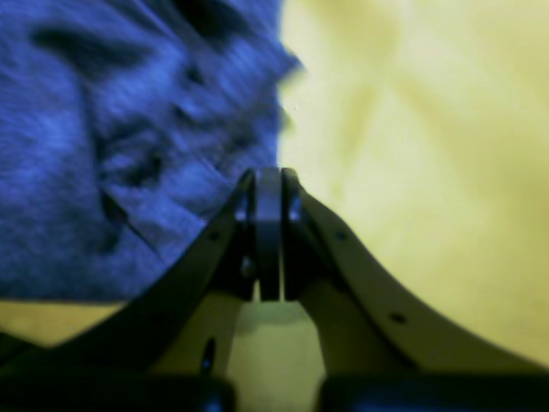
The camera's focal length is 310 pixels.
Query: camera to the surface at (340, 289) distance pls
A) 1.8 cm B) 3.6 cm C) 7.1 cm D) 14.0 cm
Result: C
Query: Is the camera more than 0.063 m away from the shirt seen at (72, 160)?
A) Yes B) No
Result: A
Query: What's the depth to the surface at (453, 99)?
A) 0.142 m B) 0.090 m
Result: A
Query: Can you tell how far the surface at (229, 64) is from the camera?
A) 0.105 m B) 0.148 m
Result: B
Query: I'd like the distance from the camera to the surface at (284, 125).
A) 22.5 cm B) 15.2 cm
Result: B
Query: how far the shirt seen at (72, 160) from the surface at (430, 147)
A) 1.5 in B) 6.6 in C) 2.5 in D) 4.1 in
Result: B
